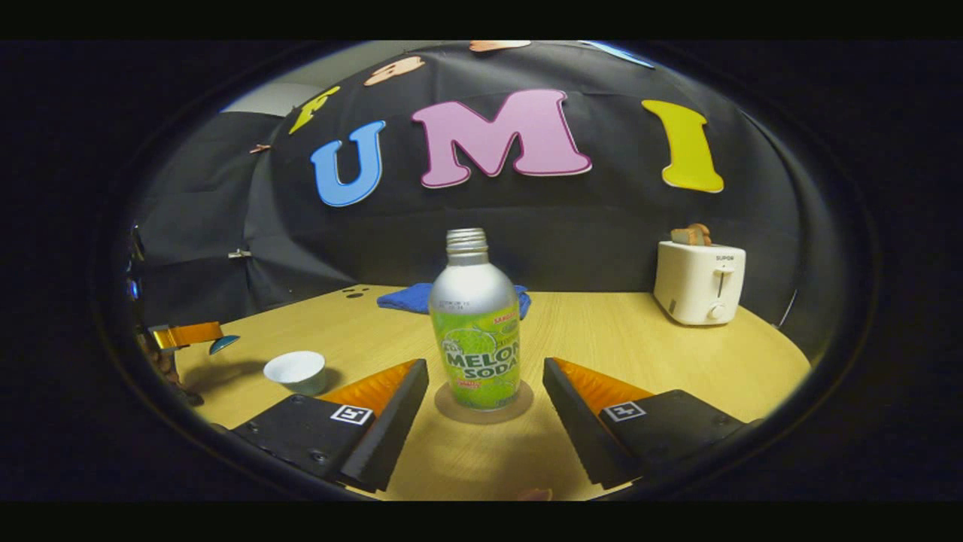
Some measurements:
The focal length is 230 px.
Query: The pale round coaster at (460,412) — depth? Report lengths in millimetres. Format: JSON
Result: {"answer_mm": 177}
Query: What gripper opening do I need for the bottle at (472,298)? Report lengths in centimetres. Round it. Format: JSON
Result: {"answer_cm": 6}
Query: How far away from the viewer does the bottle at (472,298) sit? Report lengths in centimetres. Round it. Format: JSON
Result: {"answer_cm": 14}
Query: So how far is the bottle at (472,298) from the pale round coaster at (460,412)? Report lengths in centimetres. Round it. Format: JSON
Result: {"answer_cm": 13}
